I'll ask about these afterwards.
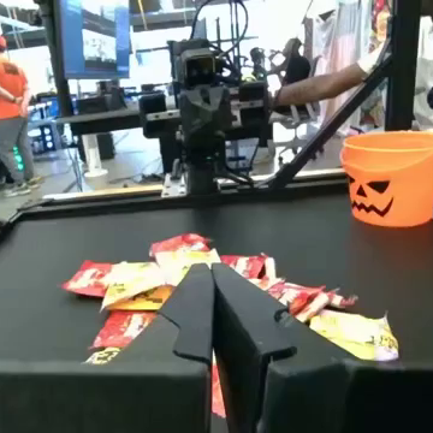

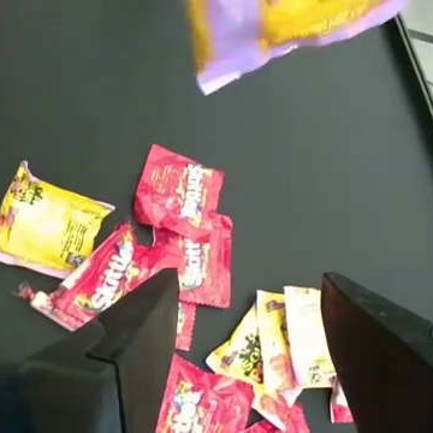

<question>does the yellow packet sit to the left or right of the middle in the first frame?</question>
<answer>left</answer>
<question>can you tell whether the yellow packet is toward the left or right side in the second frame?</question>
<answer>left</answer>
